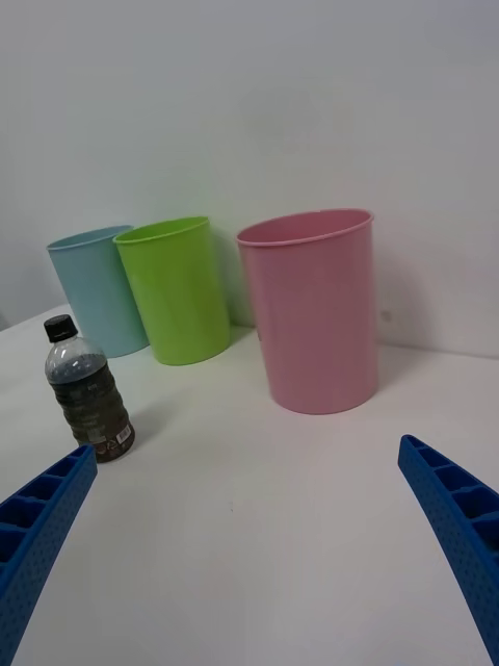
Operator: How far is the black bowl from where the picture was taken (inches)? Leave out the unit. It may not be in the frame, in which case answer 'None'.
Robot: None
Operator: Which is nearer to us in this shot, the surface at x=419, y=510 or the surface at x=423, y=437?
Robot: surface at x=419, y=510
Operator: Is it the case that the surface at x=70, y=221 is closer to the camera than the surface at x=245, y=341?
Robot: Nope.
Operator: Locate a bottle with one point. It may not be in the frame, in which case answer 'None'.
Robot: x=88, y=391
